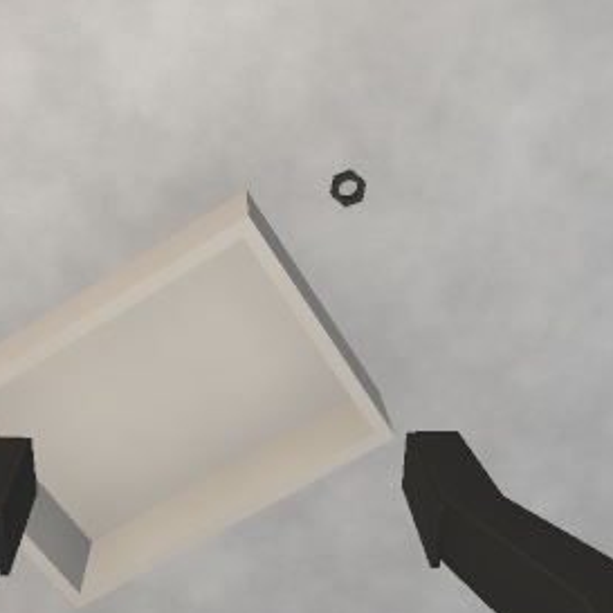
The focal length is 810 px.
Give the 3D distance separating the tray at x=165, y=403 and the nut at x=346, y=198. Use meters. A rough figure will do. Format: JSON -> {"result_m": 0.12}
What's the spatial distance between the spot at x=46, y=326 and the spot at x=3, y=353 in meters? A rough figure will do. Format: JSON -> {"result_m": 0.02}
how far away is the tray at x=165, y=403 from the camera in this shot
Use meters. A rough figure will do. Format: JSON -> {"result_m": 0.37}
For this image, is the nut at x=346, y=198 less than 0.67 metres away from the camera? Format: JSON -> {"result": true}
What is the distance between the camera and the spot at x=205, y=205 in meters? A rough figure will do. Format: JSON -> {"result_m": 0.34}
